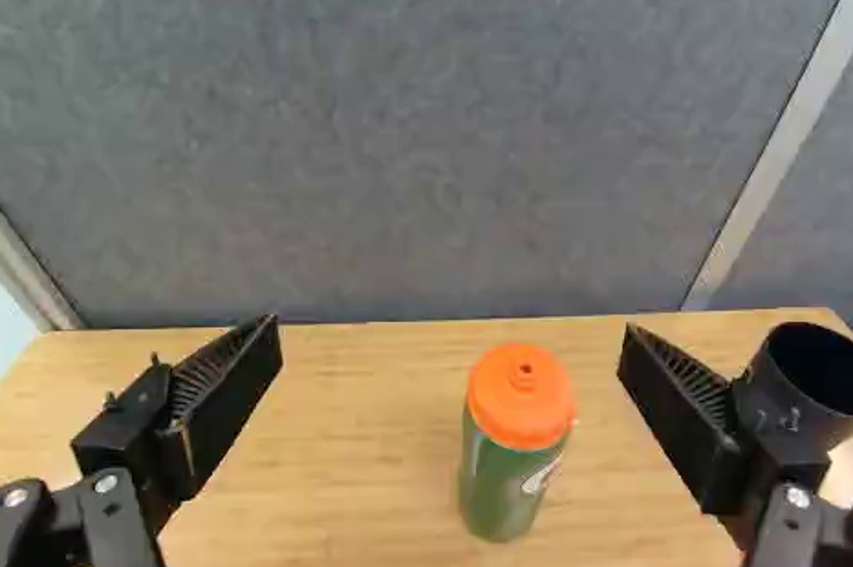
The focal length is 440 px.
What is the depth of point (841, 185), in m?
0.519
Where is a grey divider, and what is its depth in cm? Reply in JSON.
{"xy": [299, 101], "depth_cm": 41.5}
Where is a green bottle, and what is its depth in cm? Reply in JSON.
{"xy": [518, 405], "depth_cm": 27.5}
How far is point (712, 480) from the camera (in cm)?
11.9
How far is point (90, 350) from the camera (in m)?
0.541
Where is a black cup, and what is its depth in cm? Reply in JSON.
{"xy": [808, 363], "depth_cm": 39.2}
